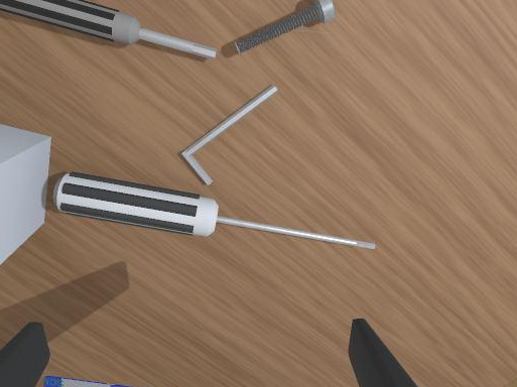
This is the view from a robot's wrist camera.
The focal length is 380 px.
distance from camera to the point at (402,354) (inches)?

9.4 in

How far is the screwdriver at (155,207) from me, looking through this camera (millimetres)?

174 mm

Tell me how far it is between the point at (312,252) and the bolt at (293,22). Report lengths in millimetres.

116 mm

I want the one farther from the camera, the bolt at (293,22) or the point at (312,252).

the point at (312,252)

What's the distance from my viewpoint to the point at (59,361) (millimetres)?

230 mm

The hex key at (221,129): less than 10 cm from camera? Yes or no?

no

